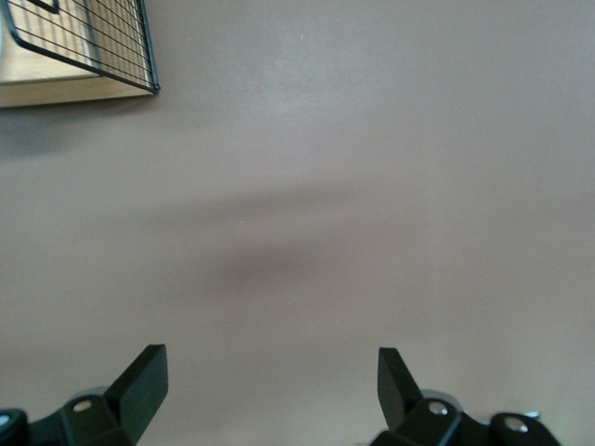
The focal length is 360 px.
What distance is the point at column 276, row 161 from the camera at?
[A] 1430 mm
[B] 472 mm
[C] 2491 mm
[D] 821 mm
[B] 472 mm

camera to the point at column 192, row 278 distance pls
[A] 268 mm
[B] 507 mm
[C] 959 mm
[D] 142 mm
[B] 507 mm

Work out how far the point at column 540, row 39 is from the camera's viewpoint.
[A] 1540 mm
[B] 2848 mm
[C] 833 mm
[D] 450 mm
[D] 450 mm

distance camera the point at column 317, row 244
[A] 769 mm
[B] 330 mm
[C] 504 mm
[C] 504 mm

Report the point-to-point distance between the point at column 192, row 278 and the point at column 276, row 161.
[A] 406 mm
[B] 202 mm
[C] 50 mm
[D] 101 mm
[B] 202 mm

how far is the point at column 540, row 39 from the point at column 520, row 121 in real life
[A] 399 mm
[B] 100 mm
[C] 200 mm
[B] 100 mm

